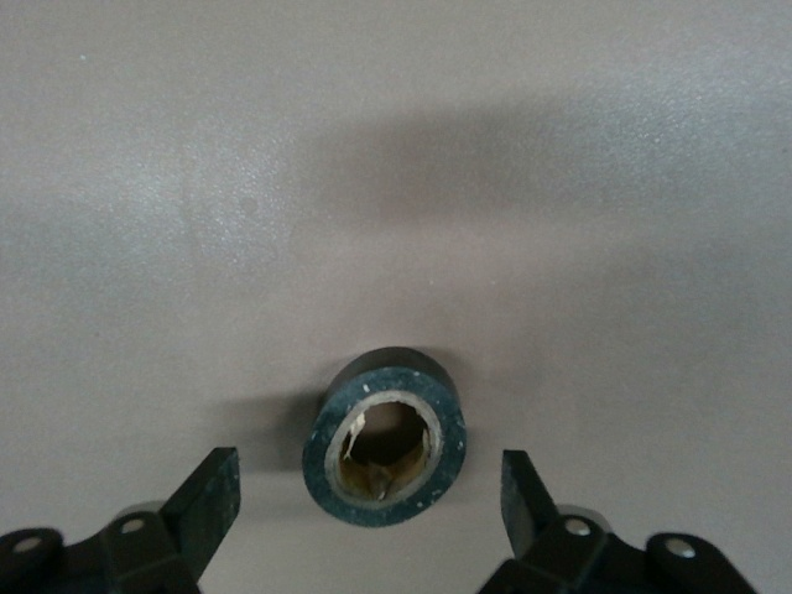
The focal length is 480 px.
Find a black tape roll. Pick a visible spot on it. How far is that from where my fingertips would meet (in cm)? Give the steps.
Where the fingertips would meet: pixel (369, 483), depth ≈ 16.4 cm
Black tape roll: pixel (384, 452), depth ≈ 16.4 cm
Ahead = object depth - fingertip depth = 16.4 - 16.4 = 0.0 cm
Right of the fingertips ≈ 0.5 cm
Down from the fingertips ≈ -1.1 cm
Total distance = √(ahead² + right² + down²) = √(0.0² + 0.5² + (-1.1)²) = 1.2 cm
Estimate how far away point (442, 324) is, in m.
0.15
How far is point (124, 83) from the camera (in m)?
0.14
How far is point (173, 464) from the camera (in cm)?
16.7
